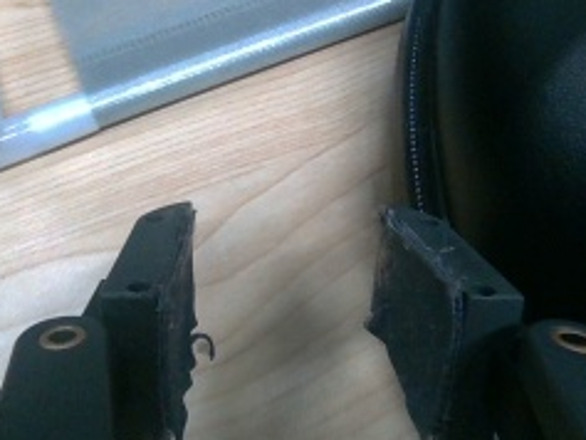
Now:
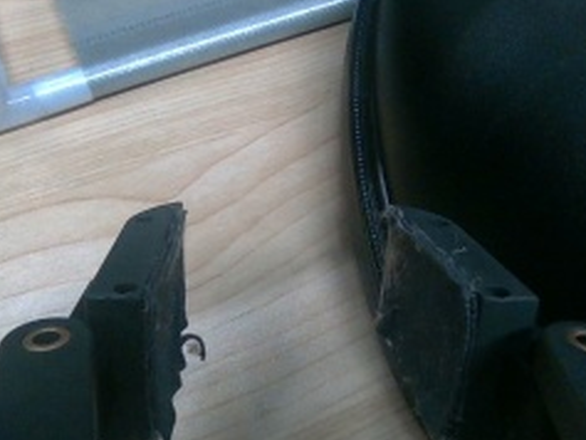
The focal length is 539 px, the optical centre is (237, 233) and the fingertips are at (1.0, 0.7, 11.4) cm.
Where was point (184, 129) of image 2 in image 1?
[204, 163]
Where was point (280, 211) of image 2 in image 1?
[321, 264]
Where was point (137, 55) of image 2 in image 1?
[147, 77]
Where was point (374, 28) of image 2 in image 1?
[434, 31]
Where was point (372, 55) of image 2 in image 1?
[431, 61]
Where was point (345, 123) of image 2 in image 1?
[396, 140]
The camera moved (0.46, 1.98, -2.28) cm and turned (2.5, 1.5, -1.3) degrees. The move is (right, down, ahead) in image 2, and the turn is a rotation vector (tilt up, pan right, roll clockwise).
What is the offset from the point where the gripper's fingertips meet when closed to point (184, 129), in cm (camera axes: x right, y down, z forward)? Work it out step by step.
In image 1: (204, 163)
Lens distortion: small
Corrected for the turn = (204, 163) rotated by (-2.5, -1.5, 1.3) degrees = (191, 186)
Disparity in y = 186 - 129 = 57 px
Pixels from centre = 186 - 233 = -47 px
Depth = (focal length * move down - pixels from centre * move ahead) / disparity = (539 * 1.98 - (-47) * (-2.28)) / 57 = (1067.22 - 107.16) / 57 = 960.06 / 57 = 16.8 cm
Right of the camera = (x - centre x) * depth / focal length = (184 - 237) * 16.8 / 539 = -1.7 cm
Down from the camera = (y - centre y) * depth / focal length = (129 - 233) * 16.8 / 539 = -3.2 cm
From the fingertips = (right, down, depth) - fingertips = (-1.7, -3.2, 16.8) - (1.0, 0.7, 11.4) = (-2.7, -3.9, 5.4) cm
Between the fingers? no
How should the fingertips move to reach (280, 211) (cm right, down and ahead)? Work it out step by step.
In image 1: (321, 264)
Lens distortion: small
Corrected for the turn = (321, 264) rotated by (-2.5, -1.5, 1.3) degrees = (306, 289)
Disparity in y = 289 - 211 = 78 px
Pixels from centre = 289 - 233 = 56 px
Depth = (focal length * move down - pixels from centre * move ahead) / disparity = (539 * 1.98 - 56 * (-2.28)) / 78 = (1067.22 - (-127.68)) / 78 = 1194.9 / 78 = 15.3 cm
Right of the camera = (x - centre x) * depth / focal length = (280 - 237) * 15.3 / 539 = 1.2 cm
Down from the camera = (y - centre y) * depth / focal length = (211 - 233) * 15.3 / 539 = -0.6 cm
From the fingertips = (right, down, depth) - fingertips = (1.2, -0.6, 15.3) - (1.0, 0.7, 11.4) = (0.2, -1.3, 3.9) cm
Between the fingers? no
